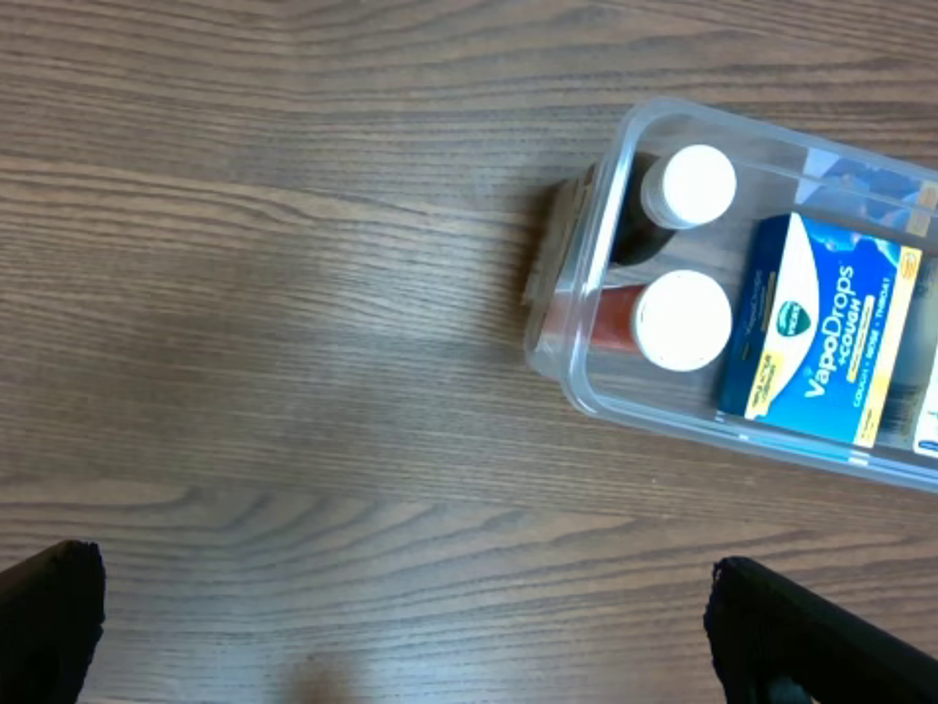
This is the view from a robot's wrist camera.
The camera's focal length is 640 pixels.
In end-effector terms, how much left/right and up/down until the tool tip points at the white ribbed cap at <688, 178>? Right 10.7 centimetres, then up 2.7 centimetres
How far ahead along the tool axis is the white ribbed cap at <688, 178> from the TCP? Approx. 17.0 centimetres
